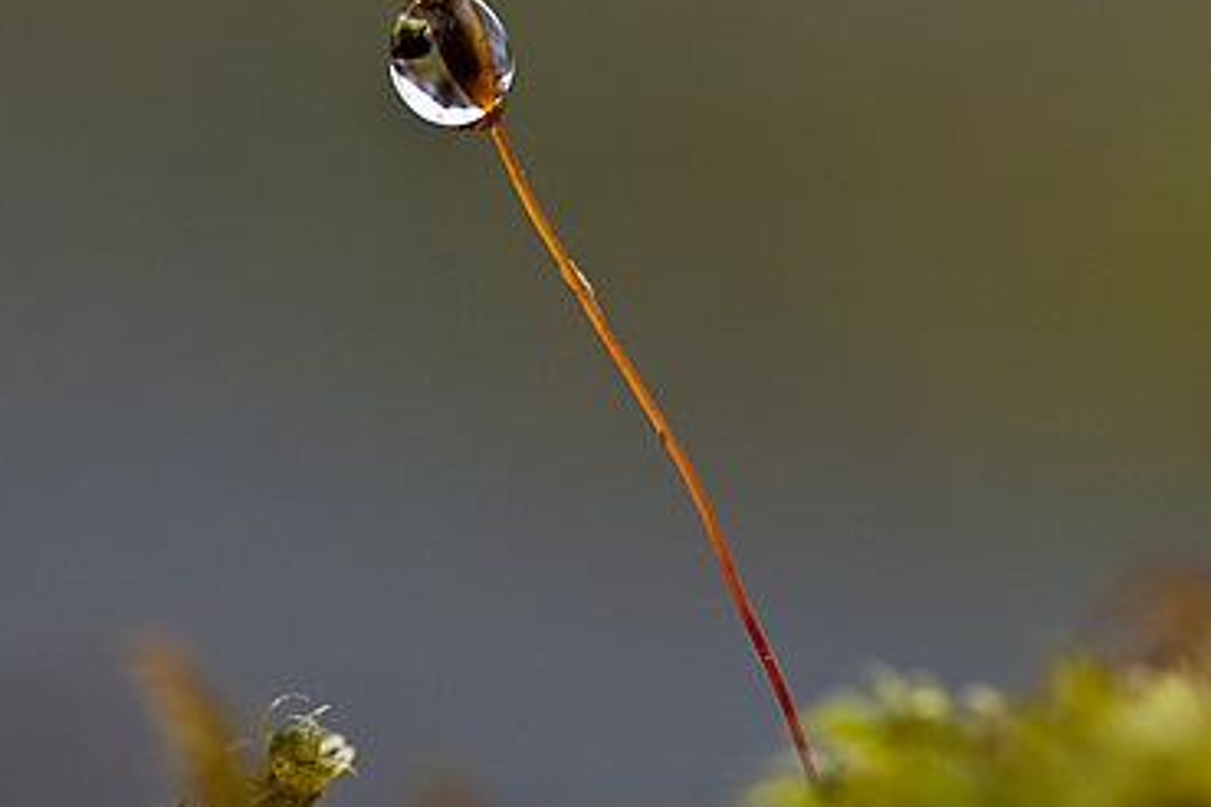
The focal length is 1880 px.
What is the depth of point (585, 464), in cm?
4.1
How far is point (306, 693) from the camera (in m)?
0.039
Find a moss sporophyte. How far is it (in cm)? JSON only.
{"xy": [477, 96], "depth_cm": 3.8}
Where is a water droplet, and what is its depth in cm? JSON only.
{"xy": [451, 50], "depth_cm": 3.8}
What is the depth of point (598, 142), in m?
0.041
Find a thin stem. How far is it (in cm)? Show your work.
Pixel: (661, 424)
Opposite edges: (497, 116), (812, 779)
Span in pixels = sqrt((812 - 497)^2 + (779 - 116)^2) = 734 px
Actual span: about 1.5 cm
Depth = focal length * actual span / span in pixels = 1880 * 1.5 / 734 = 3.8 cm
